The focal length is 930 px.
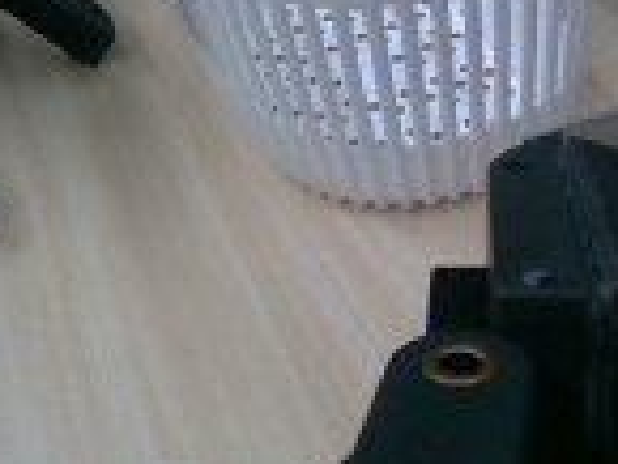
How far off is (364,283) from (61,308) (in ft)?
0.290

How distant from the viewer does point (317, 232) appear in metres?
0.288

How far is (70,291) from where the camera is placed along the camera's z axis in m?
0.292

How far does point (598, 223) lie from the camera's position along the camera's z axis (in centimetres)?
8.2

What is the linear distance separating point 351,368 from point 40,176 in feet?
0.436

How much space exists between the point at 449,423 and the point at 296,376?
0.642 ft

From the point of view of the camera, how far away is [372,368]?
254mm

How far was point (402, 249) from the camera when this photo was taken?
0.277m

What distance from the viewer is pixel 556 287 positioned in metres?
0.075

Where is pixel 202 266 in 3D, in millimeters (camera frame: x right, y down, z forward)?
(-30, 10, 288)

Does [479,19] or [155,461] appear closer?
[479,19]

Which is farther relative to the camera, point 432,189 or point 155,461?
point 432,189

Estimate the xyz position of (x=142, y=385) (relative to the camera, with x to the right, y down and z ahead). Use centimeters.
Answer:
(-4.3, 4.1, 26.6)

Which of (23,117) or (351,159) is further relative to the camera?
(23,117)

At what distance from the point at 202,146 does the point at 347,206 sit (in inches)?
2.34

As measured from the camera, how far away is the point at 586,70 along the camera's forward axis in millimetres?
312

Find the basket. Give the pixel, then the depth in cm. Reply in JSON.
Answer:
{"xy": [360, 19], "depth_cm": 23.7}

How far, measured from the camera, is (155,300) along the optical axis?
11.15 inches
